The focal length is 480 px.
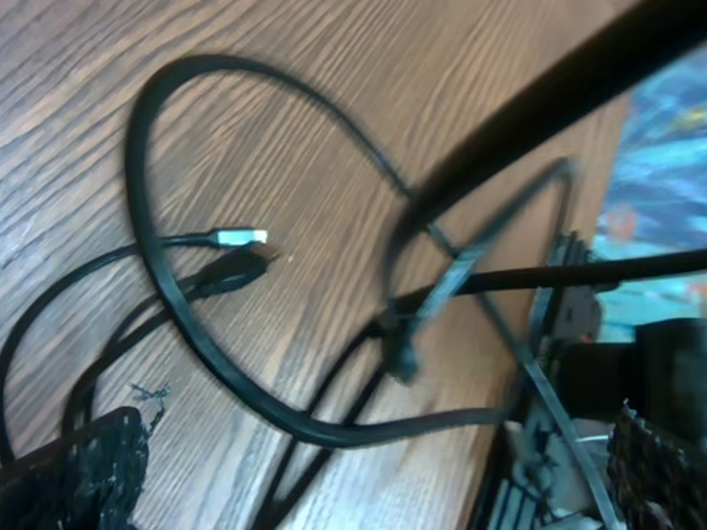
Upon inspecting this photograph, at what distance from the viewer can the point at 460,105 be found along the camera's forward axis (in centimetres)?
40.8

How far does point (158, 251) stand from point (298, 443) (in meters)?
0.132

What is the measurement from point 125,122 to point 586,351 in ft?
1.137

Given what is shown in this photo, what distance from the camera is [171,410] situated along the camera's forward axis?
0.241m

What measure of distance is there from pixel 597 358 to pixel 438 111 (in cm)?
23.2

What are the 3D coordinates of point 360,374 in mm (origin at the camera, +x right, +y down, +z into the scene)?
(5, 71, 310)

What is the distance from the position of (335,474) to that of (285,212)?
161mm

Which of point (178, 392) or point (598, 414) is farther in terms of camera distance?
point (598, 414)

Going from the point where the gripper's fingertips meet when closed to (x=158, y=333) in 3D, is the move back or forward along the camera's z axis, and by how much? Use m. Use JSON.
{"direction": "forward", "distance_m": 0.147}

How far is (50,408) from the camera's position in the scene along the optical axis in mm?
212

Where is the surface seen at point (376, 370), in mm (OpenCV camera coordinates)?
(16, 70, 318)

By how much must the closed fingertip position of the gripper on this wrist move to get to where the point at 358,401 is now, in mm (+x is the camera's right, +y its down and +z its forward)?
(-2, 53, 212)

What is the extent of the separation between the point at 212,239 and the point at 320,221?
0.233 feet

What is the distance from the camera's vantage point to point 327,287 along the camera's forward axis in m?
0.304

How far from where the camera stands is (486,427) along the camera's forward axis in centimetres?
37.6

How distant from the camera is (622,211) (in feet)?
3.113

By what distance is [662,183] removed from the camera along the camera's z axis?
86.0 centimetres

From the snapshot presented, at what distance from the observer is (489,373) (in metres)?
0.387

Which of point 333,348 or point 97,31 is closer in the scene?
point 97,31

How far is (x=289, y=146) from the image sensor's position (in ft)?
0.986

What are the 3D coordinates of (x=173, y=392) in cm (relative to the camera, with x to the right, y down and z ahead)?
(-8.9, 6.3, 24.2)

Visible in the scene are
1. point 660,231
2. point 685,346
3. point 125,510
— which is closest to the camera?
point 125,510

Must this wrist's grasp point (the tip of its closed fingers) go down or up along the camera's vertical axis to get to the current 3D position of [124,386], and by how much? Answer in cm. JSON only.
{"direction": "down", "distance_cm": 2.3}

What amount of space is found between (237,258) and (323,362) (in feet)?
0.269

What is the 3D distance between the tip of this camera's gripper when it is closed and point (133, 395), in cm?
17.7

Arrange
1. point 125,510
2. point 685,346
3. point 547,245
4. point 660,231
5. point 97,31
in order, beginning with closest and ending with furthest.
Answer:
point 125,510, point 97,31, point 685,346, point 547,245, point 660,231

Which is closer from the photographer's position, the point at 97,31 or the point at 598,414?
the point at 97,31
